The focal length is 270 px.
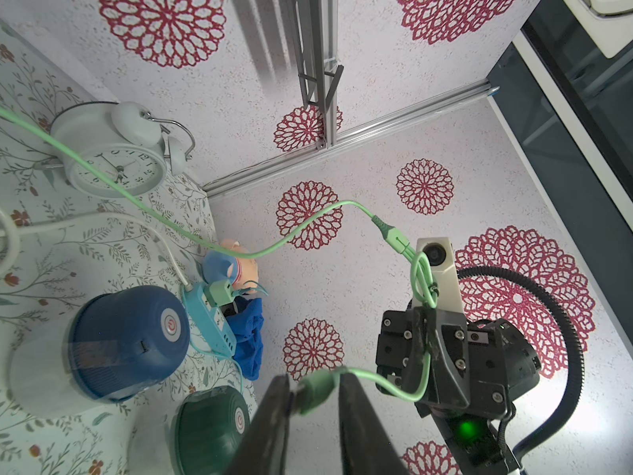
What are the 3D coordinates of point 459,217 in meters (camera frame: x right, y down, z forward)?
(0.436, -0.057, 0.797)

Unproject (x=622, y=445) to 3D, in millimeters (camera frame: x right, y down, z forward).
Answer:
(758, 480, 647)

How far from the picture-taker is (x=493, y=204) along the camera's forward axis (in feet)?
2.624

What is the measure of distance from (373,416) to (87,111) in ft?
1.260

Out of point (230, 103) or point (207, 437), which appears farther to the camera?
point (230, 103)

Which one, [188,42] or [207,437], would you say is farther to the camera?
[188,42]

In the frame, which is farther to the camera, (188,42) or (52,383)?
(188,42)

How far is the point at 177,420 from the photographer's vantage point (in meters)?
0.295

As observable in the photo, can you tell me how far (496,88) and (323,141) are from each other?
0.584 metres

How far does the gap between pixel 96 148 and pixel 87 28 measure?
0.221 metres

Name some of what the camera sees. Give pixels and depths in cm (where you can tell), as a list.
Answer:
- white twin-bell alarm clock [115, 165]: 30.7 cm
- thin light green charging cable [395, 390]

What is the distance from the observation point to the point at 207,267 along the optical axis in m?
0.577

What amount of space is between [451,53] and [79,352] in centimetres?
88.1

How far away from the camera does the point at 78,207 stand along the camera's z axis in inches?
12.82

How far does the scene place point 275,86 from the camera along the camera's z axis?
0.578 metres

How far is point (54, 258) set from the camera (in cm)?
27.9

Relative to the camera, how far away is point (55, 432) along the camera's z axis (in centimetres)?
23.1

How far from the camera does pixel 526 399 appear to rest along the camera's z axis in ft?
2.241
